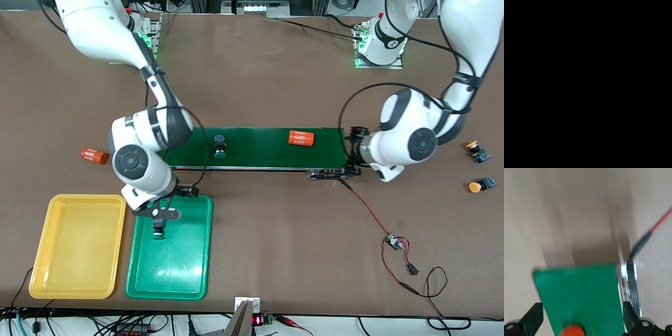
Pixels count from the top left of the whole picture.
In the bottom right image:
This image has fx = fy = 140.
Find the depth of the surface at (664, 254). No need to be exact. -> 229 mm
how about the surface at (625, 184), is it farther than 300 mm from the camera -> no
Can you tell how far the surface at (556, 182) is from the camera? No need to be exact. -> 244 mm
